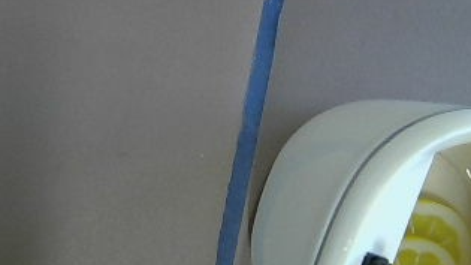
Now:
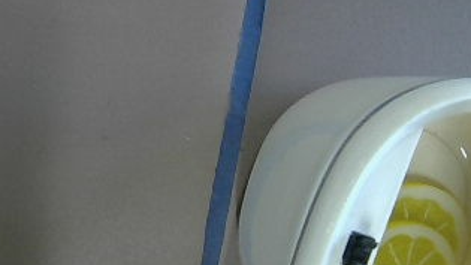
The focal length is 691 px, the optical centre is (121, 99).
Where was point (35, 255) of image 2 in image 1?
out of view
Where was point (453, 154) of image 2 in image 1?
[459, 174]
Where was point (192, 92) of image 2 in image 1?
[206, 110]
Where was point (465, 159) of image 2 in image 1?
[470, 179]
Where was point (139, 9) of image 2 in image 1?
[156, 30]
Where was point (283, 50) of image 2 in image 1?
[294, 70]
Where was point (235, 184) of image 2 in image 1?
[247, 200]
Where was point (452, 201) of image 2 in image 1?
[456, 217]
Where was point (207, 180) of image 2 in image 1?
[220, 195]
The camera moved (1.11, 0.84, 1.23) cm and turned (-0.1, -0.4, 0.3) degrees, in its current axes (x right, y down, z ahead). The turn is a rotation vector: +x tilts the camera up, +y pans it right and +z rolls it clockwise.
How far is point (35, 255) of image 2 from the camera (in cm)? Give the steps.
In image 1: out of view, so can't triangulate
Depth ≈ 35.3 cm
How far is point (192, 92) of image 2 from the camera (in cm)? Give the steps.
In image 1: (206, 110)
Lens distortion: small
Without the rotation = (206, 110) rotated by (0.1, 0.4, -0.3) degrees = (211, 108)
Shift in x = 211 - 192 = 19 px
Pixels from centre = 211 - 121 = 90 px
Depth = (focal length * move right - pixels from centre * move ahead) / shift = (691 * 1.11 - 90 * 1.23) / 19 = (767.01 - 110.7) / 19 = 656.31 / 19 = 34.5 cm
